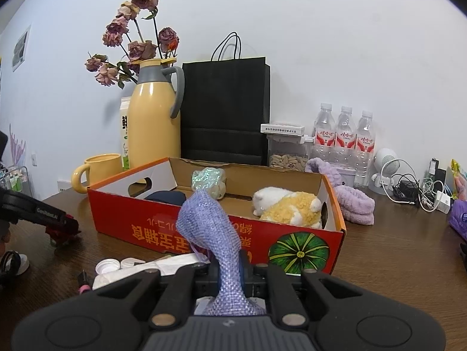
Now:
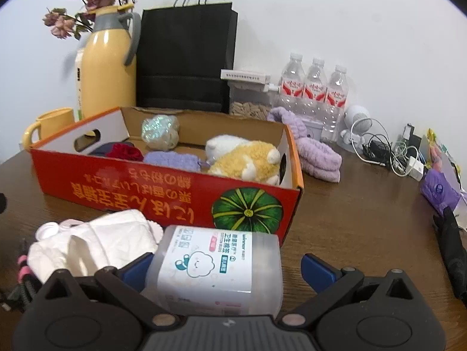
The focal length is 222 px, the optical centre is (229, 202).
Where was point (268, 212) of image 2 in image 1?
[316, 253]
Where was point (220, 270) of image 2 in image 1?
hidden
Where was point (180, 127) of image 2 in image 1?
[226, 179]
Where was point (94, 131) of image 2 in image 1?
[145, 179]
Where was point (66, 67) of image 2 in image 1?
[107, 112]
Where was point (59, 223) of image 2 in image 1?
[119, 260]
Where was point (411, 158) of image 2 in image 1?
[438, 193]
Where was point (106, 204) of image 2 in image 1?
[166, 247]
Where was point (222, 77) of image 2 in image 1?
[262, 131]
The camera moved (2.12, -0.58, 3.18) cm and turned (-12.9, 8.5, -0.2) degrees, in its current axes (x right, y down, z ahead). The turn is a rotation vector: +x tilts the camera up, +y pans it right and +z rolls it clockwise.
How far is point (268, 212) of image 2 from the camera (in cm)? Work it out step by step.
Same point in image 1: (316, 253)
Lens distortion: too large to triangulate
Estimated depth ≈ 18.2 cm
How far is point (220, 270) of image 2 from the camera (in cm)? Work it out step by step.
Same point in image 1: hidden, so can't triangulate
Estimated depth ≈ 10.7 cm
